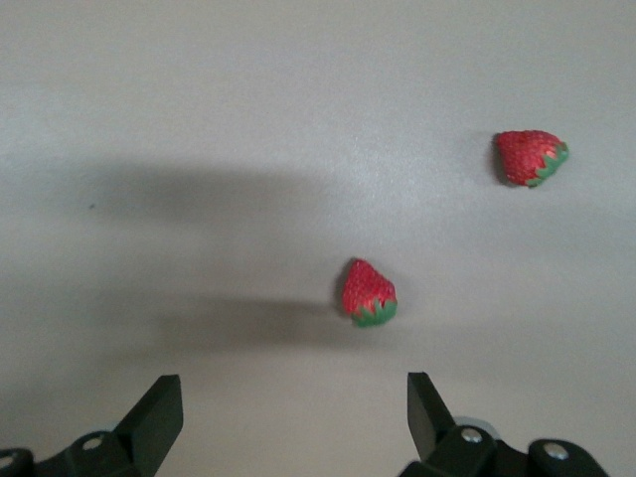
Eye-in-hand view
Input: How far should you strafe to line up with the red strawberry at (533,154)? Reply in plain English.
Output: My estimate is 124 millimetres right.
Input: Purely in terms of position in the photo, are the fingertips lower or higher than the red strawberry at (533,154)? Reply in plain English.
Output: The fingertips are lower in the photo.
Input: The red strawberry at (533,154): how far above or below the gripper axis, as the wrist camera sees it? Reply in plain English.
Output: Approximately 100 millimetres up.
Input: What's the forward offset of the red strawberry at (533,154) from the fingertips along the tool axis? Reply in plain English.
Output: The red strawberry at (533,154): 49 millimetres.
